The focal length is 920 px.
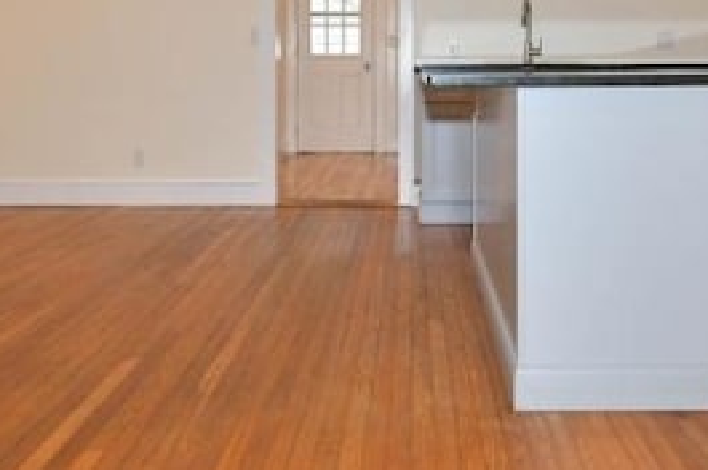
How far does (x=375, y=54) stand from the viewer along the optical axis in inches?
362

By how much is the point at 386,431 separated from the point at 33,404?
0.95 meters

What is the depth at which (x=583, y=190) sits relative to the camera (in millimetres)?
2358

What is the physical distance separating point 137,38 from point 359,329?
341 cm

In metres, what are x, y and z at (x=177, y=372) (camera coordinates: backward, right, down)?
(-2.80, -0.51, 0.39)

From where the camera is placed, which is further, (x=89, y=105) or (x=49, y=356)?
(x=89, y=105)

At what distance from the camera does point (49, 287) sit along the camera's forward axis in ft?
12.7

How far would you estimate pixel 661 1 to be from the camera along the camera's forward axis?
5.53 meters

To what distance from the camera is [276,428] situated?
93.2 inches

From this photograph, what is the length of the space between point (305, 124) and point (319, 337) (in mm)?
6362

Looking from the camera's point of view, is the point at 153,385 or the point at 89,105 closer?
the point at 153,385

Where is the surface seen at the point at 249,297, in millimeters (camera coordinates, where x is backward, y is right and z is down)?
(-3659, -396, 233)

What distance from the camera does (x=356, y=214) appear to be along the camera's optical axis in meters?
5.63

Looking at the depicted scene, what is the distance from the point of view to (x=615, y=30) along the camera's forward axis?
5.58 m

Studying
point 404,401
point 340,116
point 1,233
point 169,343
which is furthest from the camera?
point 340,116

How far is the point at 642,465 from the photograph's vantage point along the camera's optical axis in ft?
6.90

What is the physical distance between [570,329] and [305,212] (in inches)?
136

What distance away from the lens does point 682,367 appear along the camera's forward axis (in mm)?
2413

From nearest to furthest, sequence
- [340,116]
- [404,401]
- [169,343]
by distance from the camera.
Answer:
1. [404,401]
2. [169,343]
3. [340,116]

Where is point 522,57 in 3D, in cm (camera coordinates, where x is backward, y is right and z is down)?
(-561, 106, -112)

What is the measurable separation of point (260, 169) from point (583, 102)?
3.80 metres

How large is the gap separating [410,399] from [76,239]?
2.88 meters

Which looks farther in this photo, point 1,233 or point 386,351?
point 1,233
